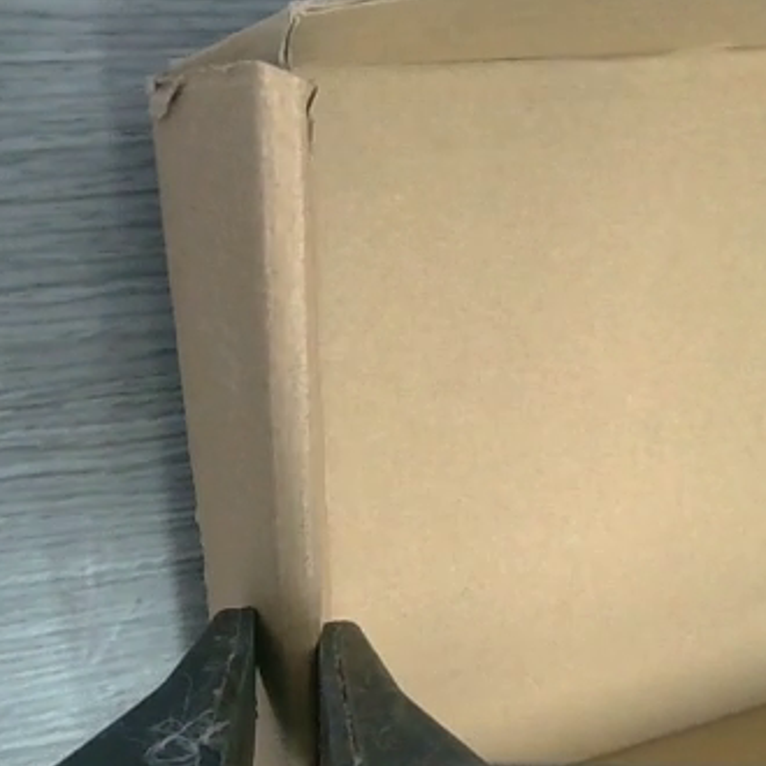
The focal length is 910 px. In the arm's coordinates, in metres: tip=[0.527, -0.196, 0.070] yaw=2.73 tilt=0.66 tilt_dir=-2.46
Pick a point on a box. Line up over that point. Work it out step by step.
Box: at (600, 284)
Spot straight below the gripper: (275, 623)
Error right in the image ≈ 0.088 m
Error up in the image ≈ 0.051 m
Image right, in the arm's axes = (cos(yaw), sin(yaw)) = (cos(2.73), sin(2.73)) = (-0.916, 0.400)
Image up, in the arm's axes = (-sin(yaw), cos(yaw)) = (-0.400, -0.916)
Move = error right · image right + error up · image up = 0.088 · (-0.916, 0.400) + 0.051 · (-0.400, -0.916) = (-0.101, -0.012) m
New position = tip + move = (0.527, -0.196) + (-0.101, -0.012) = (0.426, -0.208) m
Length of the move = √((-0.101)² + (-0.012)²) = 0.102 m
Lined up to begin with (within 0.02 m)? 0.102 ≥ 0.02, so no
